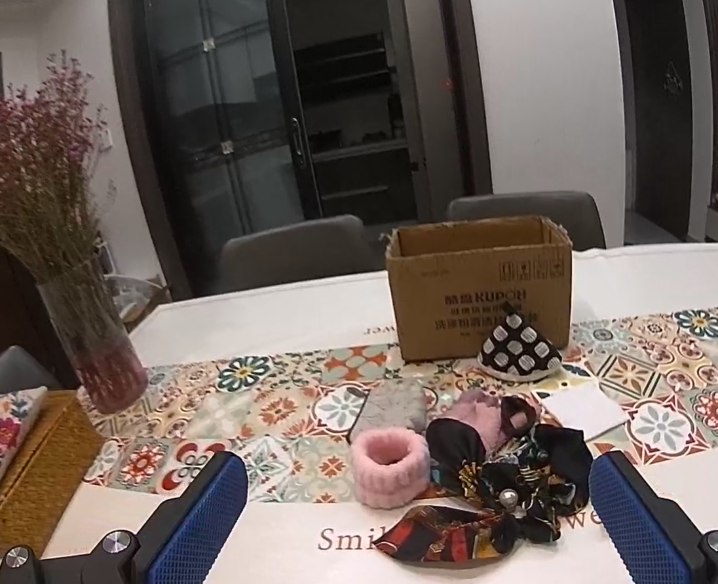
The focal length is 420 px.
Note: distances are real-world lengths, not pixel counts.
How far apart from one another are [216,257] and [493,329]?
1.739 metres

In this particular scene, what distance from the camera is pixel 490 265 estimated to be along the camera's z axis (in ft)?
1.572

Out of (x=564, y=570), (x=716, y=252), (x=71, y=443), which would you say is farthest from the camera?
(x=716, y=252)

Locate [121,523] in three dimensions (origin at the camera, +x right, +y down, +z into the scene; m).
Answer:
(-0.293, 0.257, 0.378)

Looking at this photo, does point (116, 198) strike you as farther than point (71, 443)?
Yes

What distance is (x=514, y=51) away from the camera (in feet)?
4.335

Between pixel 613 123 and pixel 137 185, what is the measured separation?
2.082 meters

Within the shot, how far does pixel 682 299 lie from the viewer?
55.8cm

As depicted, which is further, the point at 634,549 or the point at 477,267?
the point at 477,267

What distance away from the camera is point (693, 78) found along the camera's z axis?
1.916 meters

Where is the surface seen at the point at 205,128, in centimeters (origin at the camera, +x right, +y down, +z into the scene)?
(-70.9, -74.5, 171.2)

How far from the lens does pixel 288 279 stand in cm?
96.6

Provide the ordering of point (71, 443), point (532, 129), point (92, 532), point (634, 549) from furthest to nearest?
1. point (532, 129)
2. point (71, 443)
3. point (92, 532)
4. point (634, 549)

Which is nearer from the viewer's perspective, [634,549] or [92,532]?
[634,549]

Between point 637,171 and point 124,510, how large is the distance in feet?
13.523

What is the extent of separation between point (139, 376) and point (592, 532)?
2.269 feet

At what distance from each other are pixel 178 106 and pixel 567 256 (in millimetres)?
1838

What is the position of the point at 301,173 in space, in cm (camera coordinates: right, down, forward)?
(-25.1, -50.4, 172.4)

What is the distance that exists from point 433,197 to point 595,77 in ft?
2.948

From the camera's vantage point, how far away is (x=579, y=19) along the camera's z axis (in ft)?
3.955

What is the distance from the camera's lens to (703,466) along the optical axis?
27.9 centimetres

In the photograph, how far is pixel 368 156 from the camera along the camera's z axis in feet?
11.327

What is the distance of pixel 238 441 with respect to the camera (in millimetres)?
484
